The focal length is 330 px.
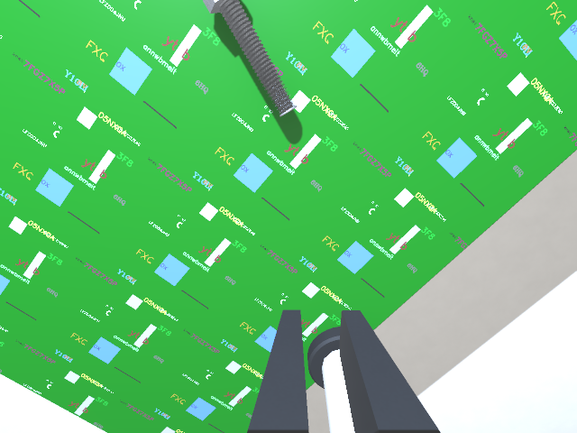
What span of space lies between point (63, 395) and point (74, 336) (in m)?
0.10

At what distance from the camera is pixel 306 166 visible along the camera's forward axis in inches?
13.97

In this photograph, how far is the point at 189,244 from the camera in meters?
0.38

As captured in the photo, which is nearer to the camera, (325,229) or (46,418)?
(325,229)

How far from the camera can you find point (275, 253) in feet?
1.27

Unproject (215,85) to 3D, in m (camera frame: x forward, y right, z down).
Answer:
(0.329, -0.072, -0.129)

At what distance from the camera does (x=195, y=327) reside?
1.377ft

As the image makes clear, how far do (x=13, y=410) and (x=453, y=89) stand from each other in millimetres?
1842

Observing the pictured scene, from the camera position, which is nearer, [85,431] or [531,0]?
[531,0]

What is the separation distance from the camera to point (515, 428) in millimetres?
1369

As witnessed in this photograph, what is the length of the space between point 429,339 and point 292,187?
1.11m

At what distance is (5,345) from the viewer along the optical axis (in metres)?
0.43

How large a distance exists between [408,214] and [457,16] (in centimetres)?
19.5

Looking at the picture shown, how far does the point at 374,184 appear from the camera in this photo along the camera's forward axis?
0.36m

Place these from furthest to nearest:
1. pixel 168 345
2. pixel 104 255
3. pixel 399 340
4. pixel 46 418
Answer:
pixel 46 418 → pixel 399 340 → pixel 168 345 → pixel 104 255

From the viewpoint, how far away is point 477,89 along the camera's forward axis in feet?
1.08

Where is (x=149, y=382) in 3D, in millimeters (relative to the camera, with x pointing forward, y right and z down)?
(448, -187, 222)

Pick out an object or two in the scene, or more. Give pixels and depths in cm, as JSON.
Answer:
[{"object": "bolt", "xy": [252, 50], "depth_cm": 29.8}]
